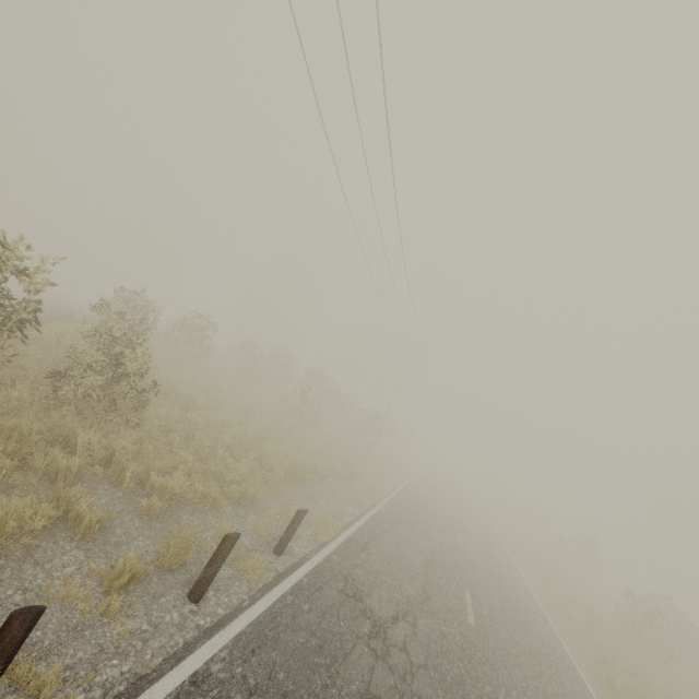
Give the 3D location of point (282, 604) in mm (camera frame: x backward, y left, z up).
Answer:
(-5523, 1062, -4030)

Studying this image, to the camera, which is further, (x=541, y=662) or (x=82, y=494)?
(x=541, y=662)

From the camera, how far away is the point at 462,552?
14523mm

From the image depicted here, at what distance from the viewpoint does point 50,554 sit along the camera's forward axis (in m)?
4.27

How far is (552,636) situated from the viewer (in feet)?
37.7

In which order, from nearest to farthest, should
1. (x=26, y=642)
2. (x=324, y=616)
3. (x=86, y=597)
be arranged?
(x=26, y=642) < (x=86, y=597) < (x=324, y=616)

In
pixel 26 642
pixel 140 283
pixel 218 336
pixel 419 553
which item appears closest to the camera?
pixel 26 642

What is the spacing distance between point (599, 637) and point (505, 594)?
5087mm

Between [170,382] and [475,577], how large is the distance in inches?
526

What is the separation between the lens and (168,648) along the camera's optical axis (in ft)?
13.1

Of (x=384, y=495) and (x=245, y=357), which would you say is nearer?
(x=384, y=495)

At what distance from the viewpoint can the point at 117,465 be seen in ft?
22.4

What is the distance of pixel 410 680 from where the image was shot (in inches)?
213

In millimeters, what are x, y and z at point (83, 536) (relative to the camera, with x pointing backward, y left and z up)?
(-4738, 3606, -2539)

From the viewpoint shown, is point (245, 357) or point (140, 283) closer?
point (245, 357)

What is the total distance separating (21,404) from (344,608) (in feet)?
22.5

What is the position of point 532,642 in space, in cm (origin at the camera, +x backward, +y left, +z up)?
(-980, -513, -823)

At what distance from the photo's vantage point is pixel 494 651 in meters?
7.90

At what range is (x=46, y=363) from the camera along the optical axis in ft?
29.4
